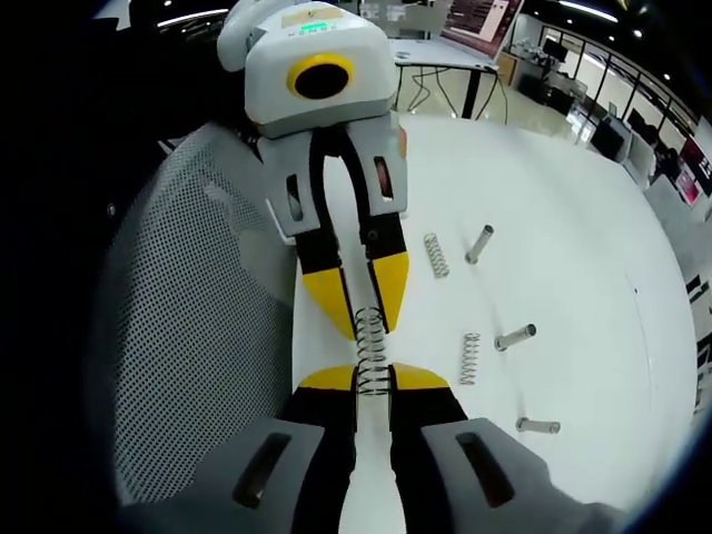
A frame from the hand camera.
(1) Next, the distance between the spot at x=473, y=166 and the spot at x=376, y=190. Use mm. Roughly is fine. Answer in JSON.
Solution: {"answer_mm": 327}
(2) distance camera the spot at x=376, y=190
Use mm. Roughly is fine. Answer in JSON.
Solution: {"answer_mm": 126}
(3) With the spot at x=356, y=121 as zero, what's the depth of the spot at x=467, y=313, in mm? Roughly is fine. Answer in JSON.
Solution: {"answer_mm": 113}
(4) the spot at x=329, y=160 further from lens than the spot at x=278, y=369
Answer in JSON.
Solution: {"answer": true}
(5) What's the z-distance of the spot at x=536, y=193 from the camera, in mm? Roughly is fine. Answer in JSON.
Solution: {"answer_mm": 331}
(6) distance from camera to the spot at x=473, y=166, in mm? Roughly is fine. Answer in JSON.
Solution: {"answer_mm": 361}
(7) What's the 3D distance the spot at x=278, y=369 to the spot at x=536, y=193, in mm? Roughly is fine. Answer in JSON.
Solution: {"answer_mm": 485}
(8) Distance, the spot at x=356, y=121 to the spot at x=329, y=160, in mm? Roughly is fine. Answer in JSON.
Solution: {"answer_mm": 278}
